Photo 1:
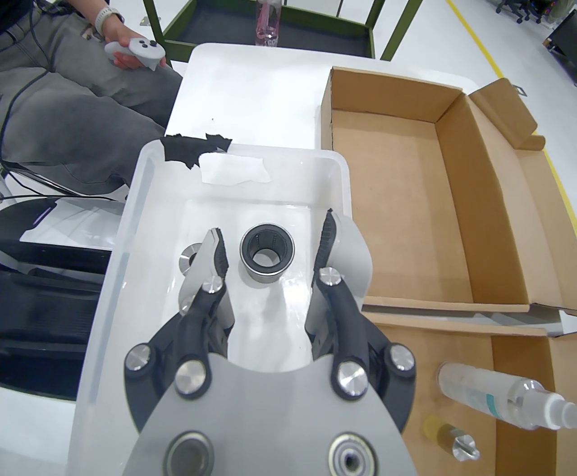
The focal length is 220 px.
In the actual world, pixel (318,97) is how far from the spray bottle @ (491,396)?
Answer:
44.9 cm
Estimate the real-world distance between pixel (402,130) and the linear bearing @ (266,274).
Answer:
33.9 cm
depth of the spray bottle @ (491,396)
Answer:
16.4 cm
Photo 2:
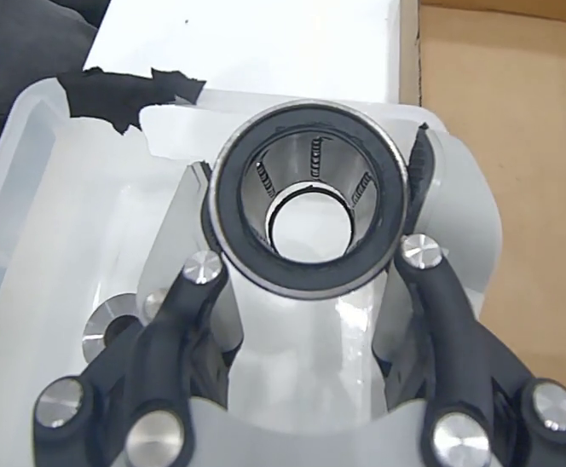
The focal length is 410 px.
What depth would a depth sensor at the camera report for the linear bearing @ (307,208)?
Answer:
26.9 cm
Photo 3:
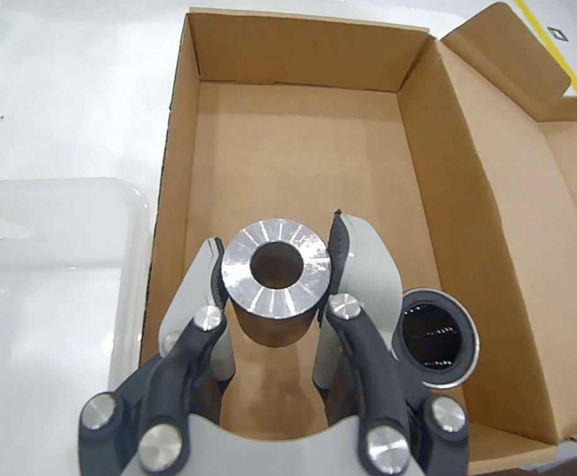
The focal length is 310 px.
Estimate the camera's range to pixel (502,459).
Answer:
13.7 cm
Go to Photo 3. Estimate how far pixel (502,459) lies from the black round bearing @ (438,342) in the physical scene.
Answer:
6.2 cm
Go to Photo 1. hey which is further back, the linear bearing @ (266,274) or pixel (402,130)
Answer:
Pixel (402,130)
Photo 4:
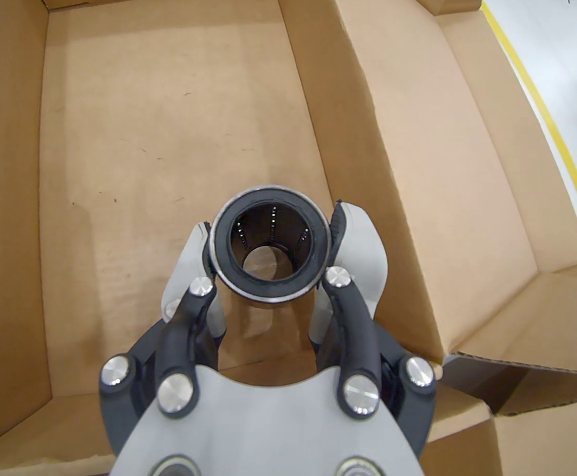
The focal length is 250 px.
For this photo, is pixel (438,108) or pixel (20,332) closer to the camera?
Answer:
Pixel (20,332)
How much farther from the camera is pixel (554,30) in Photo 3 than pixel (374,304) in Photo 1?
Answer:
142.8 cm
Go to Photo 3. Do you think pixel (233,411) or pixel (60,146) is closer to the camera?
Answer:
Pixel (233,411)
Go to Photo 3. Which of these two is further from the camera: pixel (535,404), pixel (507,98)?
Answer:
Pixel (507,98)
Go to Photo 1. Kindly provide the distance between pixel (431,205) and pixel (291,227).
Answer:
21.3 cm
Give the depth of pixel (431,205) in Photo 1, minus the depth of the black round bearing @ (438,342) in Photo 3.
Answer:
14.0 cm
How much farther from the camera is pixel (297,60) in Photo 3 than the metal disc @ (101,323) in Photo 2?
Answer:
7.1 cm
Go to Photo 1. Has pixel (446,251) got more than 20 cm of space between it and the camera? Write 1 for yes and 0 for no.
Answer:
1
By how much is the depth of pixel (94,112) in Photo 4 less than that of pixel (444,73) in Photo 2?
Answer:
12.2 cm
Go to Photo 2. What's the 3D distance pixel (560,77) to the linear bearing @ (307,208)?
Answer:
23.1 cm
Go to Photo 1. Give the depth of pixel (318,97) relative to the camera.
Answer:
37.2 cm
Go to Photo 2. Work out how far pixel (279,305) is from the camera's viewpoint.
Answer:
25.5 cm
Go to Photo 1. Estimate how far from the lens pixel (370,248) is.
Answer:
28.0 cm
